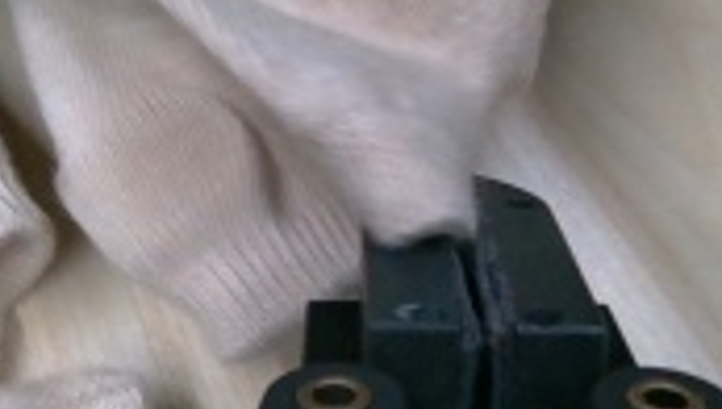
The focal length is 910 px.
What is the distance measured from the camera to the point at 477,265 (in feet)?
0.28

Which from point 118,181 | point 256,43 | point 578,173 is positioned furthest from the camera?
point 578,173

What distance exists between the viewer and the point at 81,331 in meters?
0.13

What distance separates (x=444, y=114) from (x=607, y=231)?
0.06 metres

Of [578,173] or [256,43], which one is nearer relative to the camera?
[256,43]

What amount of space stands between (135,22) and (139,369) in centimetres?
5.0

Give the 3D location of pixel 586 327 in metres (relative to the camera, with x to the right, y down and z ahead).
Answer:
(0.018, 0.010, 0.072)

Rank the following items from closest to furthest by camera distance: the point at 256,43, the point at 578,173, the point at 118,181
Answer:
the point at 256,43
the point at 118,181
the point at 578,173

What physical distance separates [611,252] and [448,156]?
0.06m

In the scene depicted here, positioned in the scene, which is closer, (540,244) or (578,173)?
(540,244)

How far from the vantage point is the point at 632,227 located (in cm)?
13.7

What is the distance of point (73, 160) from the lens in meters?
0.11

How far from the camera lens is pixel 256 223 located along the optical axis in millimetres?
92

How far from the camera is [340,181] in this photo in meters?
0.09

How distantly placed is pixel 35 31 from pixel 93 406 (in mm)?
47

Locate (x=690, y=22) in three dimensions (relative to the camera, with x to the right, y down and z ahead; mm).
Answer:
(56, -31, 154)

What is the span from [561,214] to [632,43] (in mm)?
35

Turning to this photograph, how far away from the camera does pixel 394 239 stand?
86mm

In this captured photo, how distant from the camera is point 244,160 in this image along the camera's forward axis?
3.67 inches

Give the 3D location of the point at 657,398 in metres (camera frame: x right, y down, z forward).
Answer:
(0.022, 0.014, 0.068)

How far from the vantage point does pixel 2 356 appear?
0.13m

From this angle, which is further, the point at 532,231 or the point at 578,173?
the point at 578,173

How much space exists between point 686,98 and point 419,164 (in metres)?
0.08
